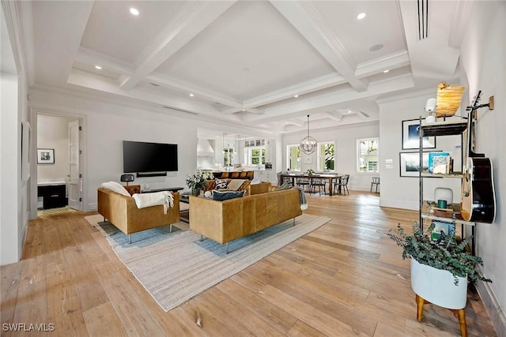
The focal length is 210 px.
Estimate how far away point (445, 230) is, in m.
2.664
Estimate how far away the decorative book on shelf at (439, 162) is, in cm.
222.3
